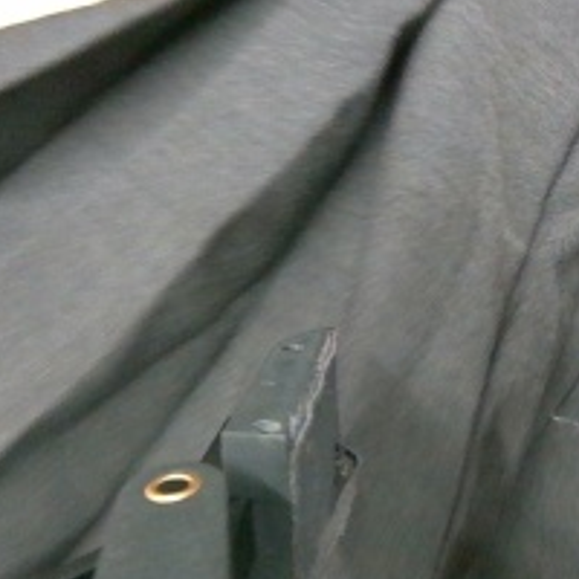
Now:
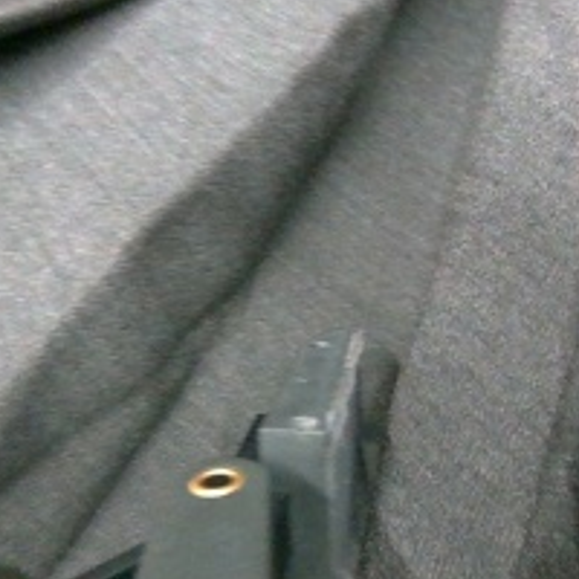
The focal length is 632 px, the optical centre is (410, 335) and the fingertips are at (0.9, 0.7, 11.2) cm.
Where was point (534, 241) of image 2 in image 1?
[464, 247]
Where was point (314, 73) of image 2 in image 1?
[321, 136]
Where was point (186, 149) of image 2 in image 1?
[235, 184]
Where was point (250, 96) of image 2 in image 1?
[278, 150]
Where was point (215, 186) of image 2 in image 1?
[254, 207]
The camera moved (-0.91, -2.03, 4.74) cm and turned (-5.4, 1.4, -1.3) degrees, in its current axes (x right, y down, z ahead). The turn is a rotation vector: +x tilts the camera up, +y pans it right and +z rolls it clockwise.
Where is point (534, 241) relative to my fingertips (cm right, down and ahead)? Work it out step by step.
In image 1: (464, 247)
Lens distortion: small
With the camera's turn undone = (464, 247) rotated by (5.4, -1.4, 1.3) degrees = (452, 187)
Disparity in x = 452 - 534 = -82 px
Pixels from centre = 452 - 410 = 42 px
Depth = (focal length · move right - pixels from centre · move ahead) / disparity = (632 · (-0.91) - 42 · 4.74) / (-82) = (-575.12 - 199.08) / (-82) = -774.2 / (-82) = 9.4 cm
Right of the camera = (x - centre x) · depth / focal length = (534 - 410) · 9.4 / 632 = 1.8 cm
Down from the camera = (y - centre y) · depth / focal length = (241 - 335) · 9.4 / 632 = -1.4 cm
Offset = (right, down, depth) - fingertips = (1.8, -1.4, 9.4) - (0.9, 0.7, 11.2) = (0.9, -2.1, -1.8) cm
If I closed now, would that point be between the fingertips? no
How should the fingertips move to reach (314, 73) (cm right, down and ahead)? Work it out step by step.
In image 1: (321, 136)
Lens distortion: small
With the camera's turn undone = (321, 136) rotated by (5.4, -1.4, 1.3) degrees = (307, 65)
Disparity in y = 65 - 73 = -8 px, too small to triangulate
Depth by eye ≈ 12.2 cm
Right of the camera = (x - centre x) · depth / focal length = (314 - 410) · 12.2 / 632 = -1.9 cm
Down from the camera = (y - centre y) · depth / focal length = (73 - 335) · 12.2 / 632 = -5.1 cm
Offset = (right, down, depth) - fingertips = (-1.9, -5.1, 12.2) - (0.9, 0.7, 11.2) = (-2.8, -5.8, 1.0) cm
If I closed now, would that point be between the fingertips? no
